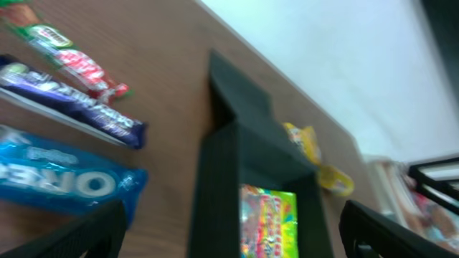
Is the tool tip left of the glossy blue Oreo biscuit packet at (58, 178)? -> No
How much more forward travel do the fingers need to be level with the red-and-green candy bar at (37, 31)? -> Roughly 16.7 cm.
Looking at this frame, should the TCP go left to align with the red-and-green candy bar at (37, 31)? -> Yes
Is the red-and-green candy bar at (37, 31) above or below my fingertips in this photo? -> Above.
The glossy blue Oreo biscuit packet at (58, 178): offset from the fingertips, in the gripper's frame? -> Left 12.8 cm, down 3.6 cm, forward 6.7 cm.
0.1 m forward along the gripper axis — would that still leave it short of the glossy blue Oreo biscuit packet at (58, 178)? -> No
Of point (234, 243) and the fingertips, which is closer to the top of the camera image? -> The fingertips.
